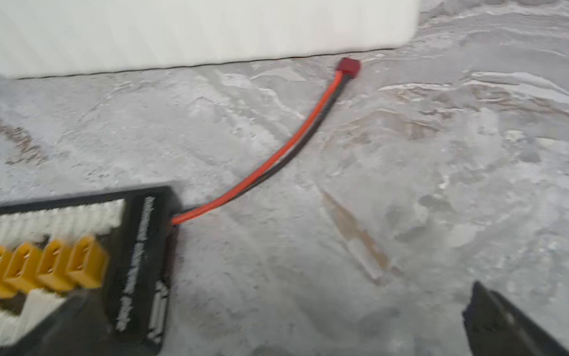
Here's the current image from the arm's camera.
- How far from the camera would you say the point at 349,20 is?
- 22.6 cm
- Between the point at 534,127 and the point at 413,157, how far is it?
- 6.7 cm
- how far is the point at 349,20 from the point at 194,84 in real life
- 11.0 cm
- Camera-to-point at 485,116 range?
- 21.4 cm
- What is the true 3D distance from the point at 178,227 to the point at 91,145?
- 8.6 cm
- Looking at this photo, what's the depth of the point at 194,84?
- 25.7 cm
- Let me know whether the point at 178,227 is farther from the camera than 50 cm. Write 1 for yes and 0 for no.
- 0
